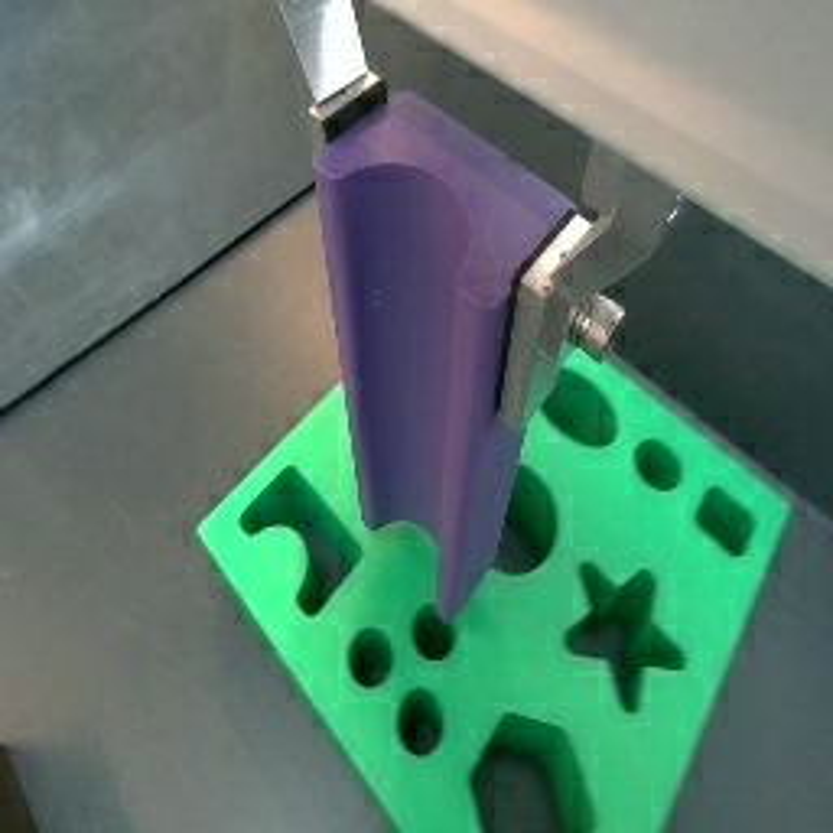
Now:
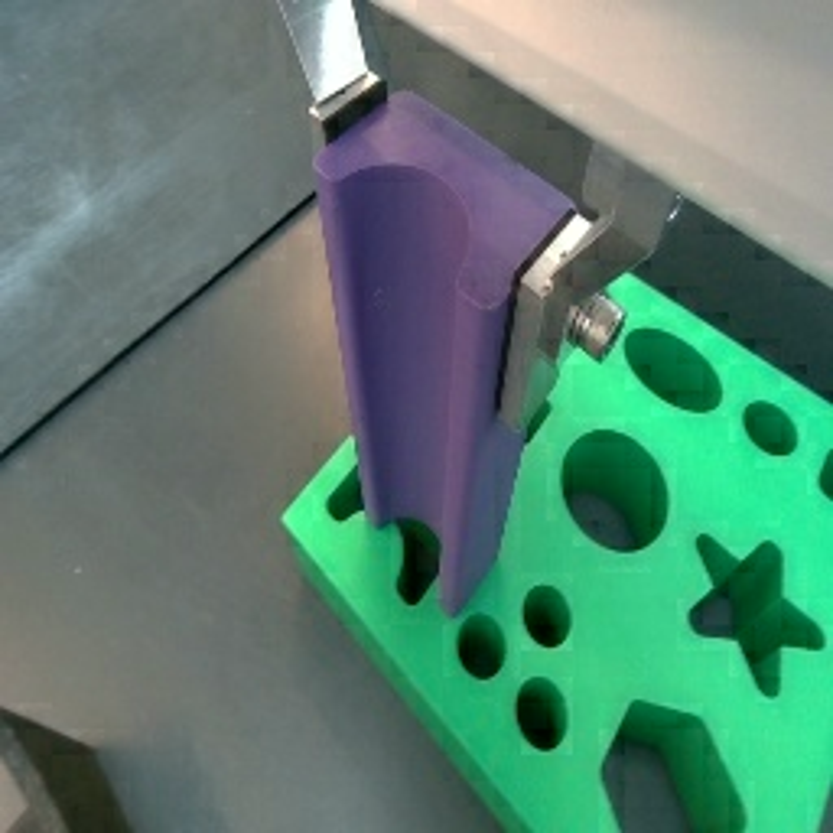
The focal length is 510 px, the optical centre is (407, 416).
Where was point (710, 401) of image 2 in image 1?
[606, 437]
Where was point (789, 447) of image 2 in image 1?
[673, 483]
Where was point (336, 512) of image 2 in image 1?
[248, 525]
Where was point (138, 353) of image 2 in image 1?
[83, 364]
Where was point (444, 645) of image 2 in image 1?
[338, 655]
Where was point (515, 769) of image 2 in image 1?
[391, 772]
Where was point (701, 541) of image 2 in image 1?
[585, 567]
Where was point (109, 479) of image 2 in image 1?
[44, 486]
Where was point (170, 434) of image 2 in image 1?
[108, 445]
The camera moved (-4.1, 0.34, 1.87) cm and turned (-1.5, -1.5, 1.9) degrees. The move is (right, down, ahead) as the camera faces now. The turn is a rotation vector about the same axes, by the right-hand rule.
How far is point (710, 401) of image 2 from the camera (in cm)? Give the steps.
Same point in image 1: (606, 437)
Lens distortion: small
Corrected for the turn = (606, 437) rotated by (1.5, 1.5, -1.9) degrees = (622, 417)
Disparity in x = 622 − 710 = -88 px
Pixels from centre = 622 − 407 = 215 px
Depth = (focal length × move right − pixels from centre × move ahead) / disparity = (510 × (-4.1) − 215 × 1.87) / (-88) = (-2091 − 402.05) / (-88) = -2493.05 / (-88) = 28.3 cm
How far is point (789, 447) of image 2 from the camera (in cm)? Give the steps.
Same point in image 1: (673, 483)
Lens distortion: small, but non-square pixels can throw off triangulation
Estimated depth ≈ 27.0 cm
